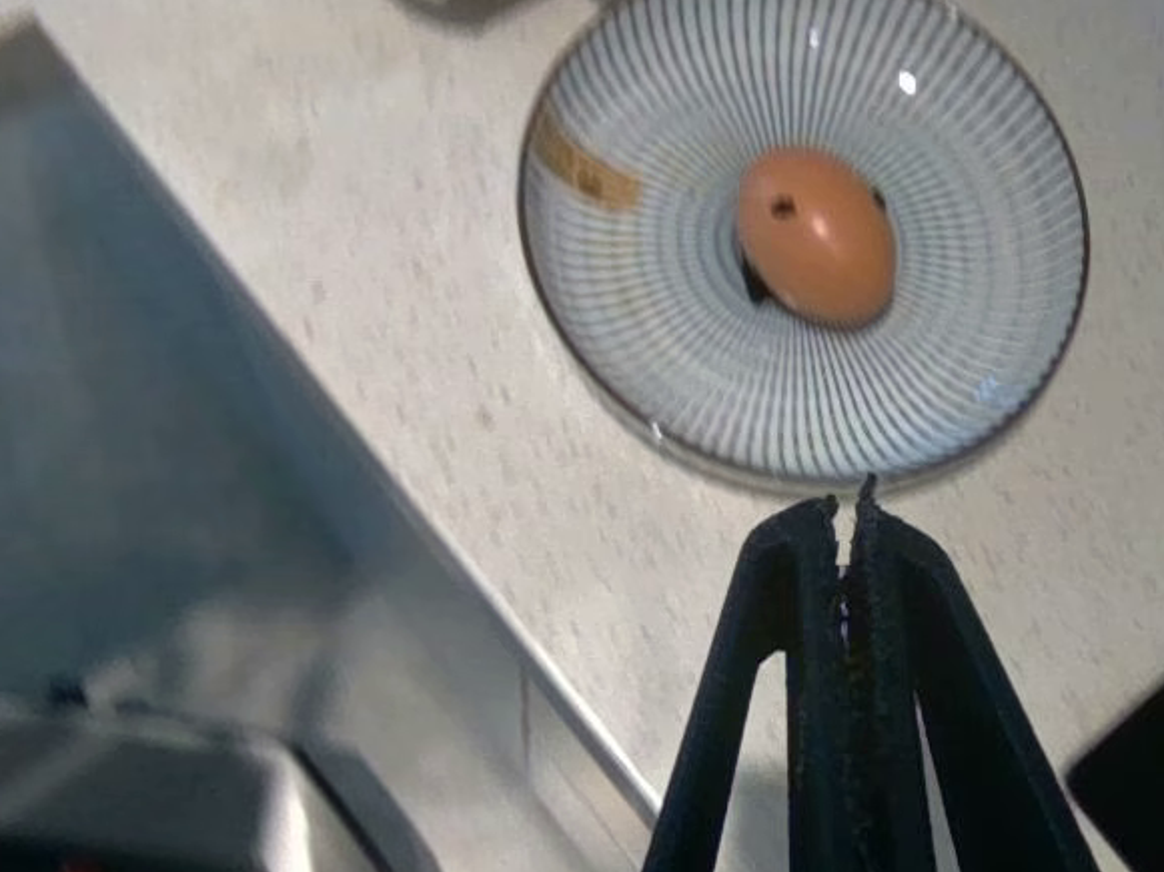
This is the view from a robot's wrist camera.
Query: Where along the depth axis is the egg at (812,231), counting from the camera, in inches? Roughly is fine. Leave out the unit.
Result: 15
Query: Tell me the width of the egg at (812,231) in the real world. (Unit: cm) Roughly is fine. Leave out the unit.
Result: 5
